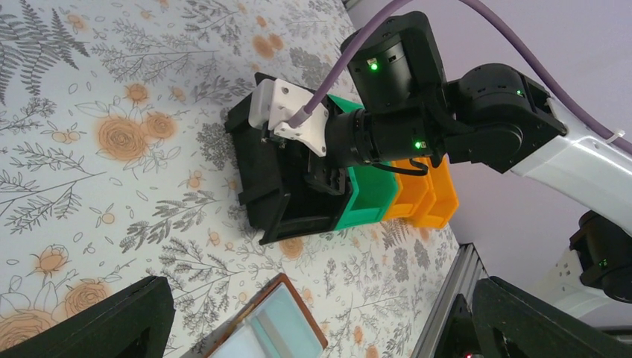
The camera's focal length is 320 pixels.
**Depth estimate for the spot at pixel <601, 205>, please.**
28.2 centimetres from the camera.

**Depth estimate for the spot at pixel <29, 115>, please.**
Around 25.5 centimetres.

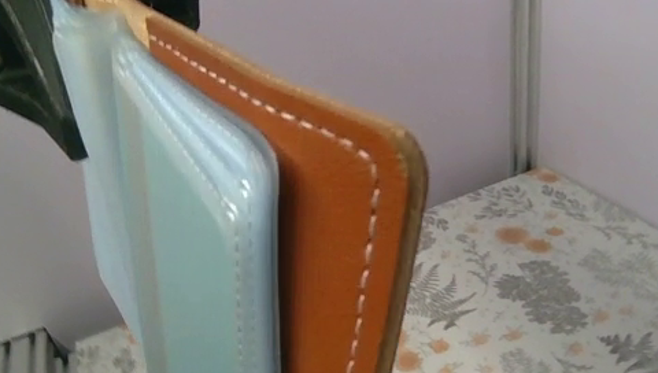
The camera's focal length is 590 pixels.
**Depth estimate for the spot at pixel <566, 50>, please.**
78.4 centimetres from the camera.

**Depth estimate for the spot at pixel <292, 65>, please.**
Around 72.9 centimetres.

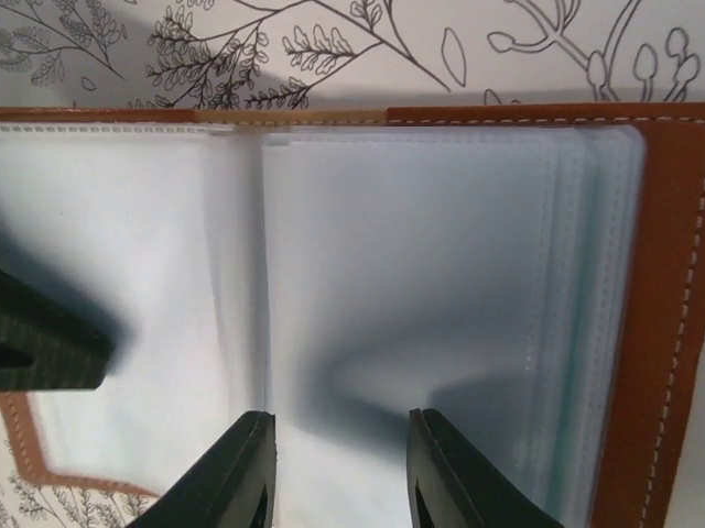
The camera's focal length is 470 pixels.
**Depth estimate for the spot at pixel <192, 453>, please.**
11.8 centimetres from the camera.

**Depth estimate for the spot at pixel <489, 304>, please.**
Around 8.9 centimetres.

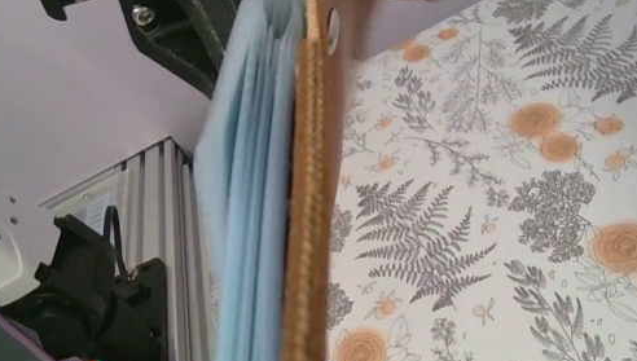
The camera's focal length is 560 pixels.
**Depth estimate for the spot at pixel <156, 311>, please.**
51.3 centimetres from the camera.

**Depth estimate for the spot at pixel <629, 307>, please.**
Around 36.4 centimetres.

